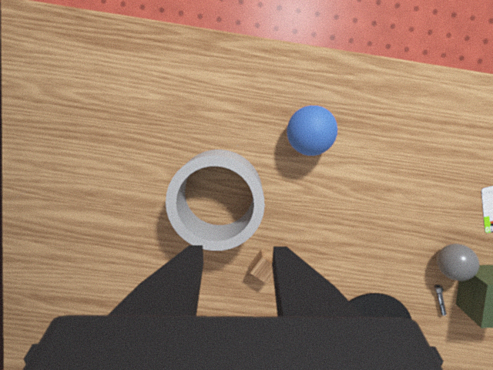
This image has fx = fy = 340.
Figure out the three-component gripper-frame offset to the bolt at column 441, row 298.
Right: 23.3cm, down: 20.7cm, forward: 16.8cm.
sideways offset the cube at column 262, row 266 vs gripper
Right: 2.3cm.
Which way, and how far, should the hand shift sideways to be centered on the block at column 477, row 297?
Right: 25.5cm.
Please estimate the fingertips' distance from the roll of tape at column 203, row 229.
21.9cm.
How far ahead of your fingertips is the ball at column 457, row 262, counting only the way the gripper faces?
15.6cm.
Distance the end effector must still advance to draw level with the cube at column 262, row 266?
16.8cm.
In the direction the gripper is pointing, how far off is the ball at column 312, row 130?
18.3cm.
